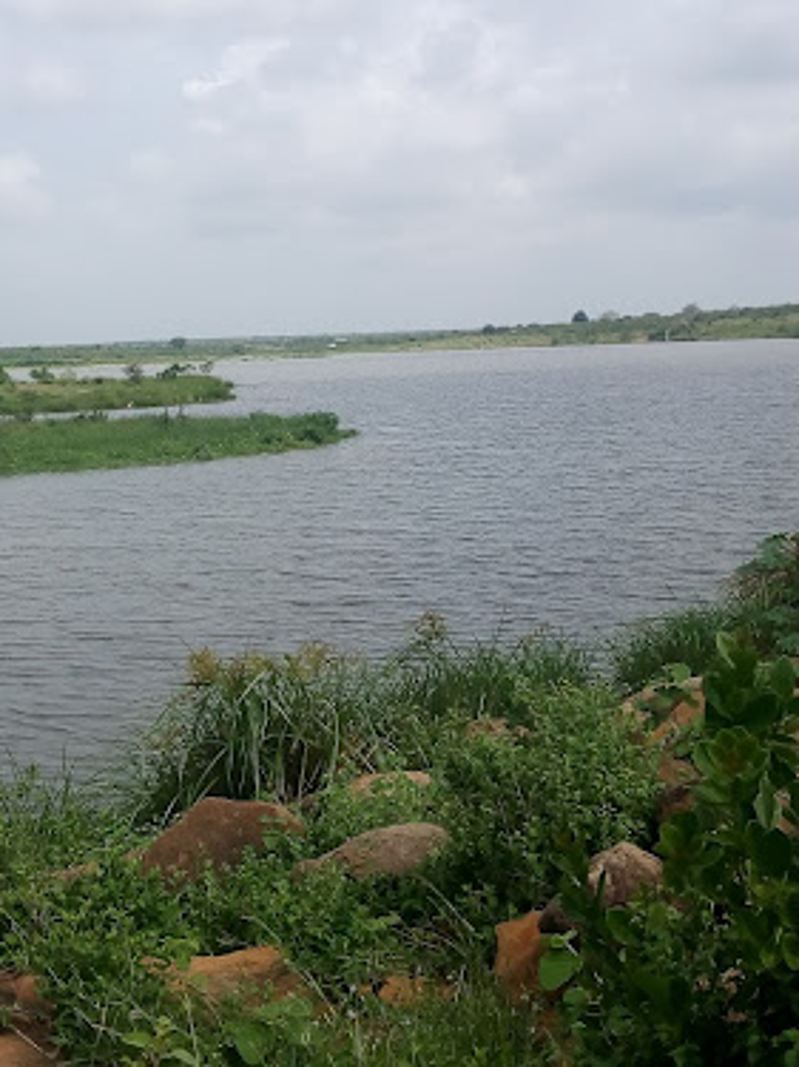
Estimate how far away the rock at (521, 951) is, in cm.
420.5
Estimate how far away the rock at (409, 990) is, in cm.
434.2
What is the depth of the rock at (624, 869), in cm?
425.8
